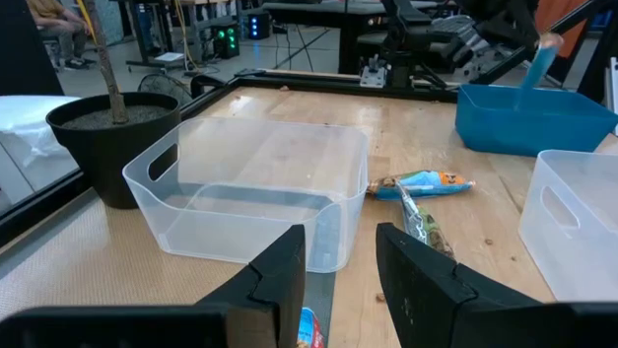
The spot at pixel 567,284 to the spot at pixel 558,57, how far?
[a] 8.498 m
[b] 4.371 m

b

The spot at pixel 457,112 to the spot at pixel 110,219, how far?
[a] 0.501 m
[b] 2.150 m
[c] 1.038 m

a

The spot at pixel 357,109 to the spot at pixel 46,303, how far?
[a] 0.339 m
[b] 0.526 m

b

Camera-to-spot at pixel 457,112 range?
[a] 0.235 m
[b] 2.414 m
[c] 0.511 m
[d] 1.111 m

c

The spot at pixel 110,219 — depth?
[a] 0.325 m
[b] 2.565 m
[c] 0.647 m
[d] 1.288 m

a

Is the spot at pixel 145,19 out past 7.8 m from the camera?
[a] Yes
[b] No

b

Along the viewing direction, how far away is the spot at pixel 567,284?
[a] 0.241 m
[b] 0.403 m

a

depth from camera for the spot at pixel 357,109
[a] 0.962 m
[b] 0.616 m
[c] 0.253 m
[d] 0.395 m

b

